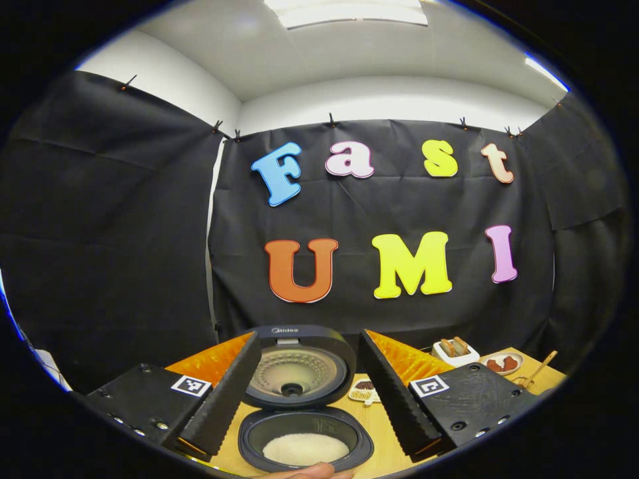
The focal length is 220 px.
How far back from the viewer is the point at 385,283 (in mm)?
760

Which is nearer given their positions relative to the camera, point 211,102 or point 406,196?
point 406,196

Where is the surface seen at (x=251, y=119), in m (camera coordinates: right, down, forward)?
(-0.515, -1.038, 1.313)

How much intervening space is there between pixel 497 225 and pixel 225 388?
41.35 inches

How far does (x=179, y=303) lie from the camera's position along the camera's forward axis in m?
0.70

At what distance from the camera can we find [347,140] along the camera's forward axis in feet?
2.95

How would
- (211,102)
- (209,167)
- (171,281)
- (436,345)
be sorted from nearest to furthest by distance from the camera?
(436,345) → (171,281) → (209,167) → (211,102)

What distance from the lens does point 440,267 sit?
73.2 centimetres

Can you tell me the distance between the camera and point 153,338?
0.55 metres

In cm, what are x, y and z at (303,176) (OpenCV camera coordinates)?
(-7.2, -31.6, 90.0)

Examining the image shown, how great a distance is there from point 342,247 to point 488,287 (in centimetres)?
66.8

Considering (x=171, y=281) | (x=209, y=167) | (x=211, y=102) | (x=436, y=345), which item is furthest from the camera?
(x=211, y=102)

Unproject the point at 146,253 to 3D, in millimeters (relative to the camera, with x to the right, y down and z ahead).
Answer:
(-658, 59, 606)

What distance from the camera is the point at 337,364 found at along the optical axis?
275mm

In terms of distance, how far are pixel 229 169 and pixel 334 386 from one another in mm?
1085

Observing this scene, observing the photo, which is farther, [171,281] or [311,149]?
[311,149]

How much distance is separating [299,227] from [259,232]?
180 millimetres

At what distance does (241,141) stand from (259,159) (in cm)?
22.6

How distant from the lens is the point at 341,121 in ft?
3.03

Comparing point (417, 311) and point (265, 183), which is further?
point (265, 183)

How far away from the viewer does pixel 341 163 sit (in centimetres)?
87.8

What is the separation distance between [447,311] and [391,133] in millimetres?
933

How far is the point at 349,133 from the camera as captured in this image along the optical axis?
2.968 feet
